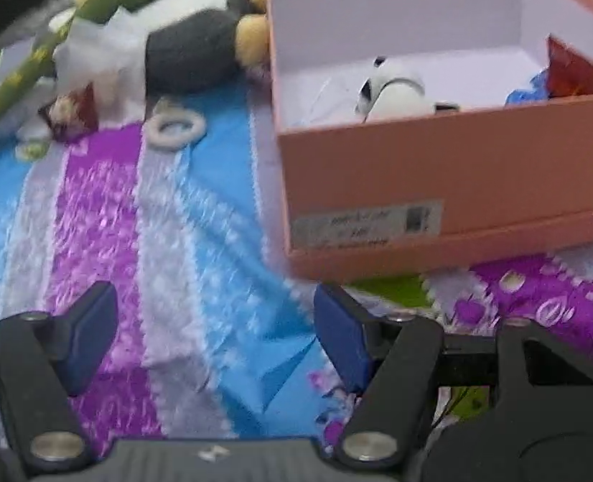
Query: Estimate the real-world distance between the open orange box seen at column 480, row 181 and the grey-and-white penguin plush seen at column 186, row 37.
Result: Going straight from the open orange box seen at column 480, row 181 to the grey-and-white penguin plush seen at column 186, row 37 covers 33.6 centimeters.
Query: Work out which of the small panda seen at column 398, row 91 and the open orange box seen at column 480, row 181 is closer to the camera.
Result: Weighing the small panda seen at column 398, row 91 against the open orange box seen at column 480, row 181 for camera distance, the nearer is the open orange box.
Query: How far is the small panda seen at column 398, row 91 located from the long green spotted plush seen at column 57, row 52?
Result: The vector from the small panda seen at column 398, row 91 to the long green spotted plush seen at column 57, row 52 has a length of 35.7 centimeters.
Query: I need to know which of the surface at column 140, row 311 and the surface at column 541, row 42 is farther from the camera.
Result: Comparing the surface at column 541, row 42 and the surface at column 140, row 311, the more distant object is the surface at column 541, row 42.
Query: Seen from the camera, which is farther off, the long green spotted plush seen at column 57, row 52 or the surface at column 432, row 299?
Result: Of the long green spotted plush seen at column 57, row 52 and the surface at column 432, row 299, the camera is farther from the long green spotted plush seen at column 57, row 52.
